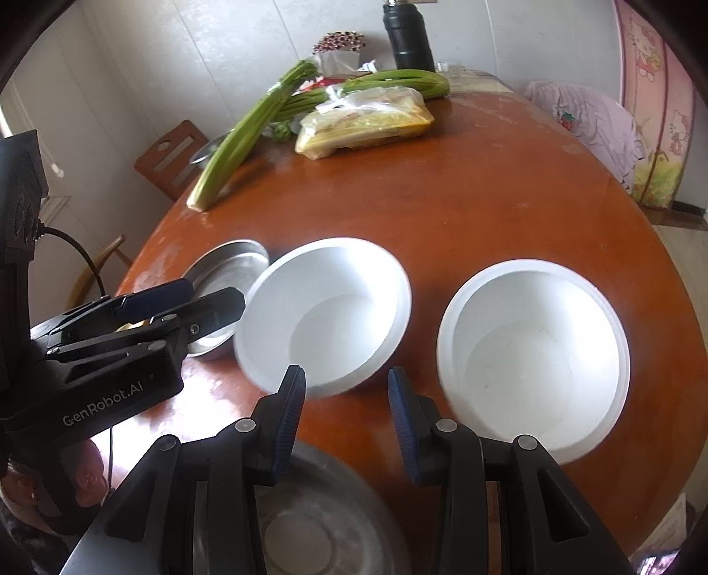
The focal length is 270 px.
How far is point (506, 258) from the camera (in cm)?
19.8
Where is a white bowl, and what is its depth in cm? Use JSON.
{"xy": [328, 310], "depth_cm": 20.5}
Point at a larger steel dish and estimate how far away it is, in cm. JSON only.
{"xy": [328, 522], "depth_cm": 12.5}
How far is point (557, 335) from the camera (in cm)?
13.8
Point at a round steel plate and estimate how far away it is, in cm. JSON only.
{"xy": [226, 266], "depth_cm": 29.0}
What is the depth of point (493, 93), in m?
0.443
